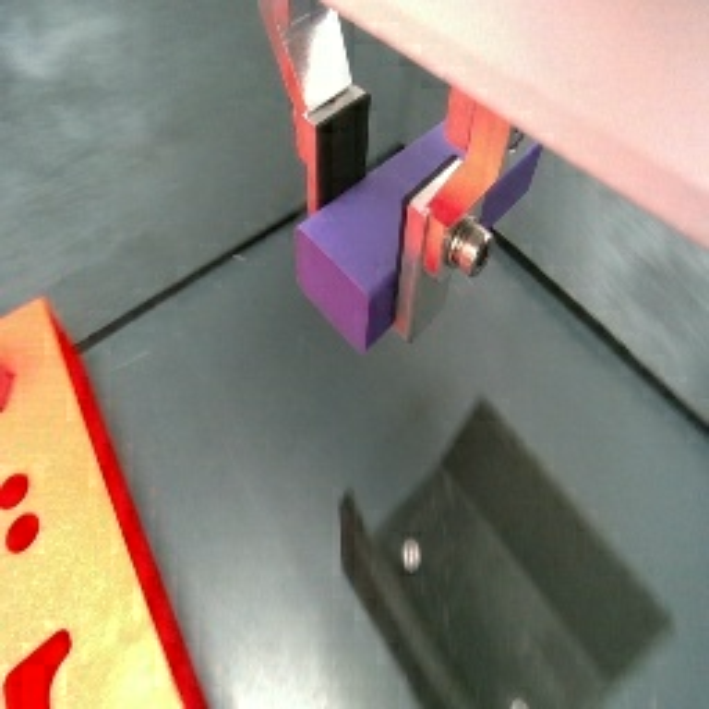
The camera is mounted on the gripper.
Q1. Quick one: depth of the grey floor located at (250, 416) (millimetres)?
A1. 292 millimetres

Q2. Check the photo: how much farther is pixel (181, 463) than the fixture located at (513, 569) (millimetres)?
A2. 39 millimetres

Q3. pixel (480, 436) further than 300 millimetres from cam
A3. Nope

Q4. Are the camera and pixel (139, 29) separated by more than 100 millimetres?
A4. Yep

